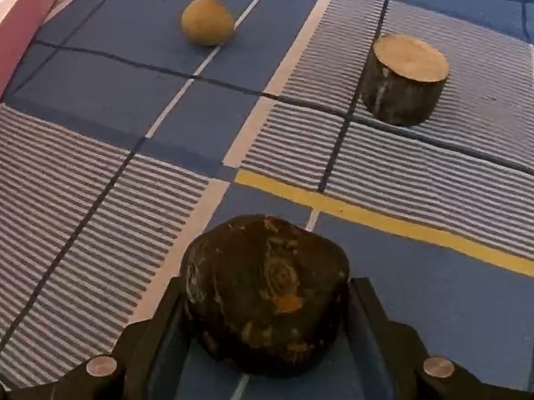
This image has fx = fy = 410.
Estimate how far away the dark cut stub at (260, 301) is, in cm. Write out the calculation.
Physical size ≈ 4.4 cm
Edge pixels: (253, 374), (270, 216)
Apparent size = √((270 - 253)² + (374 - 216)²) = 159 px
Distance from the camera = focal length · physical size / apparent size = 410 · 4.4 / 159 = 11.3 cm
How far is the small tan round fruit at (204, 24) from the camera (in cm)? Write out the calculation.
Physical size ≈ 2.4 cm
Edge pixels: (189, 40), (224, 6)
Apparent size = √((224 - 189)² + (40 - 6)²) = 49 px
Distance from the camera = focal length · physical size / apparent size = 410 · 2.4 / 49 = 20.1 cm
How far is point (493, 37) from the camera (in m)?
0.209
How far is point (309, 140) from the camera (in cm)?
16.7
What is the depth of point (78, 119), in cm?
17.8
